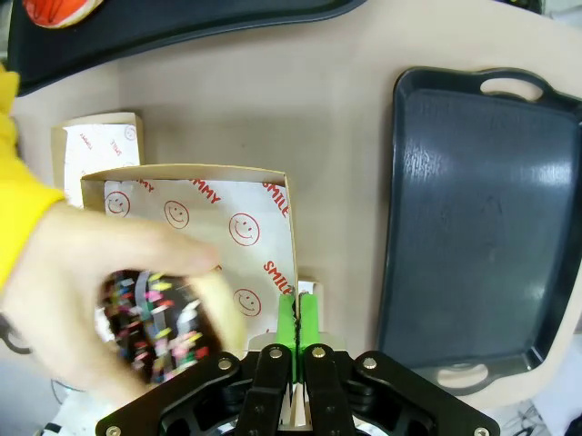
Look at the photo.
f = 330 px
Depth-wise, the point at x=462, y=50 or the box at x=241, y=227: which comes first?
The box at x=241, y=227
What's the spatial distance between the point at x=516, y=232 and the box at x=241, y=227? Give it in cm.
Around 34.5 cm
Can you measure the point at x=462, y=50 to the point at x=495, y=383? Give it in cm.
Around 48.5 cm
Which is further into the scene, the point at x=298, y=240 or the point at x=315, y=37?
The point at x=298, y=240
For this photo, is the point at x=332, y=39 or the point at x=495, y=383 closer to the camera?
The point at x=332, y=39
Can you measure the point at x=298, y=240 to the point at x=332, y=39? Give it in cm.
Around 21.6 cm
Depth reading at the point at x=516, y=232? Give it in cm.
Around 33.5 cm
